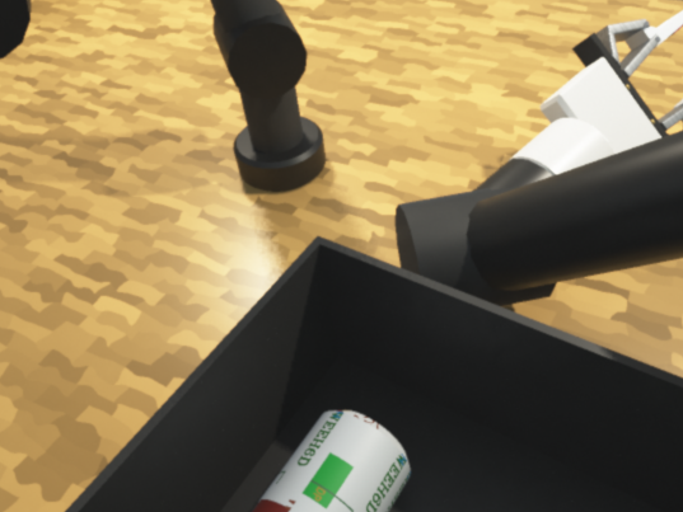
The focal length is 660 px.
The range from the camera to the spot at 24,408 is 484 mm.
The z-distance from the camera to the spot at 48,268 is 587 mm.
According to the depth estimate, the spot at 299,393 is 451 mm from the camera.
